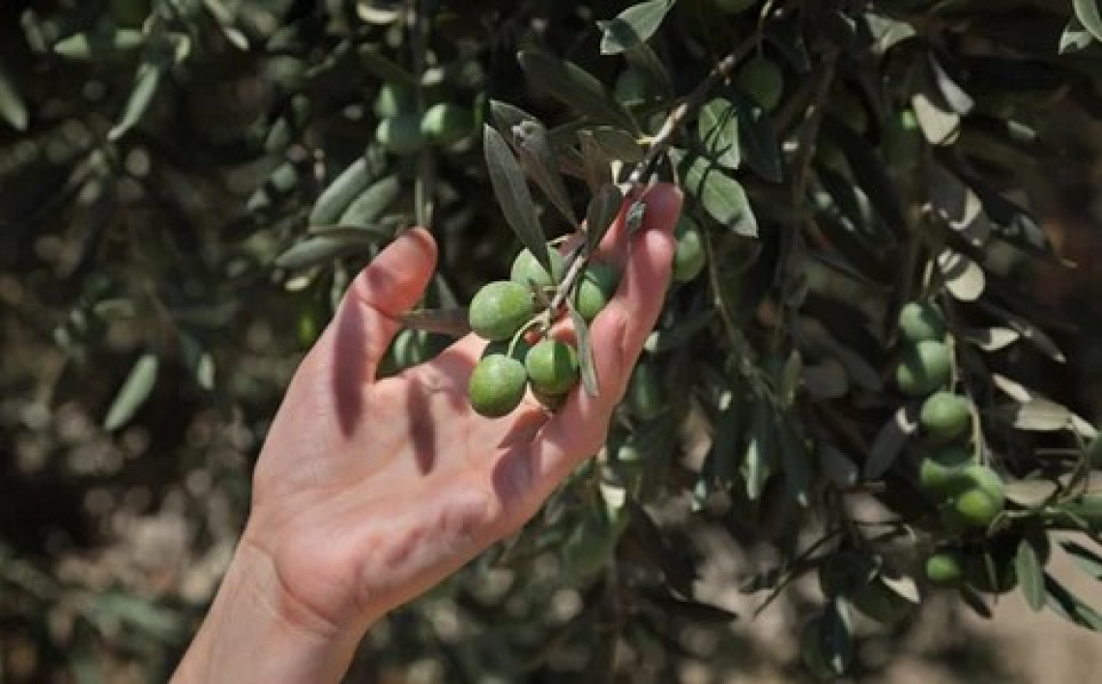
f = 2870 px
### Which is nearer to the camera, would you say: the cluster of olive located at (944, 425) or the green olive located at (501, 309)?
green olive

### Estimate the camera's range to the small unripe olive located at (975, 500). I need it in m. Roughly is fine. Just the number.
0.99

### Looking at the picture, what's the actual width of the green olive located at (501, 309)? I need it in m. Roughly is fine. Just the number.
0.02

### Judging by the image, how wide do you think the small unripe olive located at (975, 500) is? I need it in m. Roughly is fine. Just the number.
0.02

